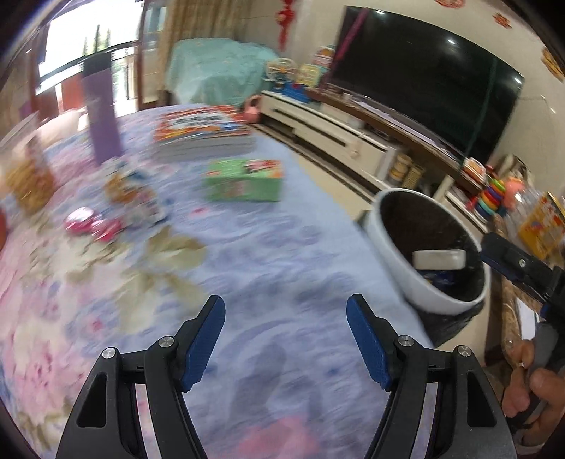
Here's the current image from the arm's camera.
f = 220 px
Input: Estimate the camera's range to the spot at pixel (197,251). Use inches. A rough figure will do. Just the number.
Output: 7
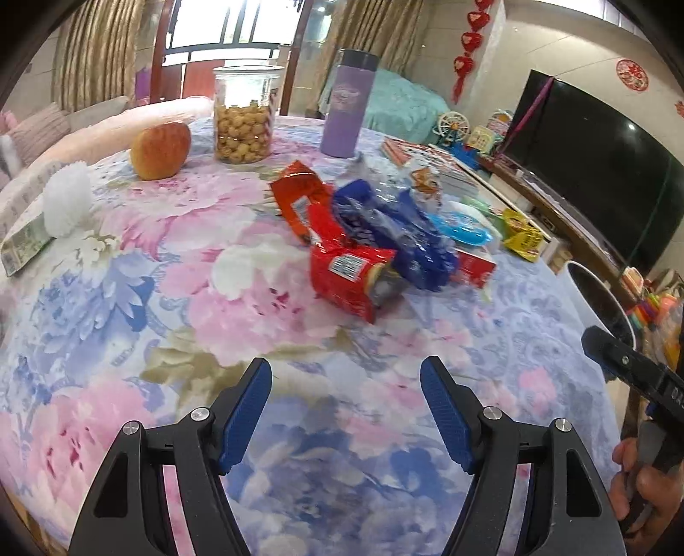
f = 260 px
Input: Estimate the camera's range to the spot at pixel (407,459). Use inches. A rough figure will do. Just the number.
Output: 5
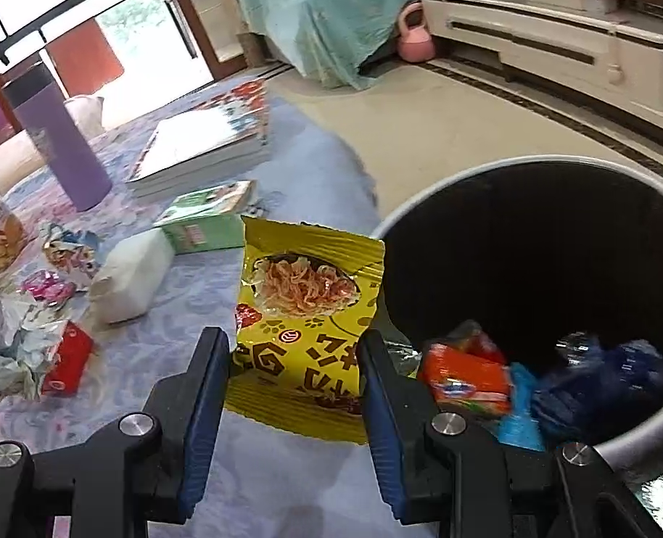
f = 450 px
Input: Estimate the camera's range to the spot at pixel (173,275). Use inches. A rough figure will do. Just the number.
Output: 13
